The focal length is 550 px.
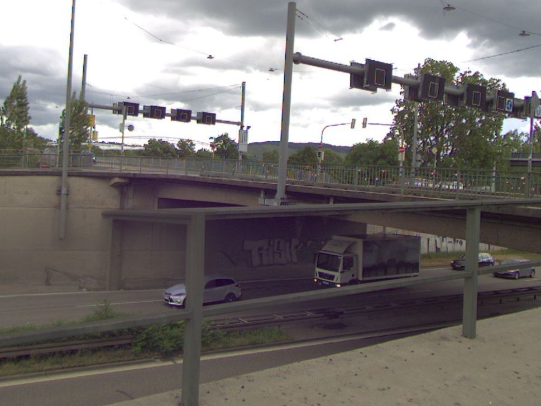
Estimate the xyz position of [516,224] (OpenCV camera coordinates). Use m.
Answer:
(7.61, 0.59, 18.90)

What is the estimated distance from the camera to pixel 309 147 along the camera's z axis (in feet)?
228

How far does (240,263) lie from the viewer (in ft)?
138

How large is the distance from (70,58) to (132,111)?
2264 cm

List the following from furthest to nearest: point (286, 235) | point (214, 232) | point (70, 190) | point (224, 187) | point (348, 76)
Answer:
point (286, 235) > point (214, 232) > point (70, 190) > point (224, 187) > point (348, 76)

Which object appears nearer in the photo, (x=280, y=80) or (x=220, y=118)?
(x=280, y=80)

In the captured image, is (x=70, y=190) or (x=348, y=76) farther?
(x=70, y=190)

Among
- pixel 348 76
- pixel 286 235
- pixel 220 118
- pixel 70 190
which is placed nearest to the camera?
pixel 348 76

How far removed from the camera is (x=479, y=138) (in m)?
82.5

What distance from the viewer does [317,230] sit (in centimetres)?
4744

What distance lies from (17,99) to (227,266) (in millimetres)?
20908

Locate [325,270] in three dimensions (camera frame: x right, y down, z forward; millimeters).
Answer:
(3491, 4258, 38062)

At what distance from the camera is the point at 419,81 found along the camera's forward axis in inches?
1175

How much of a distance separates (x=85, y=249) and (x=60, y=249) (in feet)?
5.34

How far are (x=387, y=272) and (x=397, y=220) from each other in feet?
61.2

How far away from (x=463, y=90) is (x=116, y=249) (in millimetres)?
22980

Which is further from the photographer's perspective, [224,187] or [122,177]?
[122,177]

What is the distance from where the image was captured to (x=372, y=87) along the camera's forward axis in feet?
94.6

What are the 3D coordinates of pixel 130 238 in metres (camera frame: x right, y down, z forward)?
(-9.42, 2.30, 36.29)

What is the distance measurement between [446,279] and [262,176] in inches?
796

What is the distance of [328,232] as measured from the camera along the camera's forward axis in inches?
1902

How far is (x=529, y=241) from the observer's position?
18.6m

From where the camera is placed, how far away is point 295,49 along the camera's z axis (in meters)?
24.8
